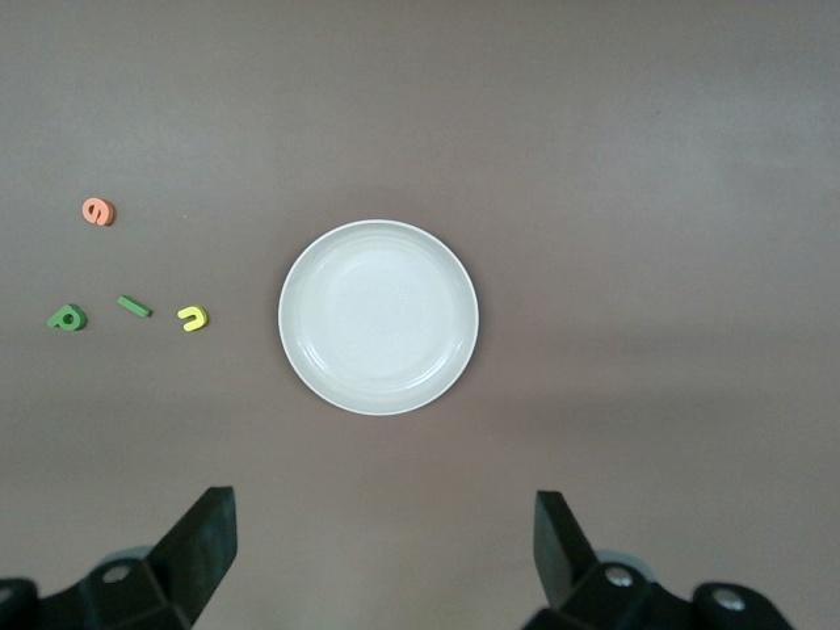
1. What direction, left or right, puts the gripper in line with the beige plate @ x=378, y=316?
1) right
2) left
2) left
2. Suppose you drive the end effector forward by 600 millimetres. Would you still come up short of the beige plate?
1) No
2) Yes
1) No
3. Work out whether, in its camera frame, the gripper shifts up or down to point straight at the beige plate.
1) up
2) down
1) up
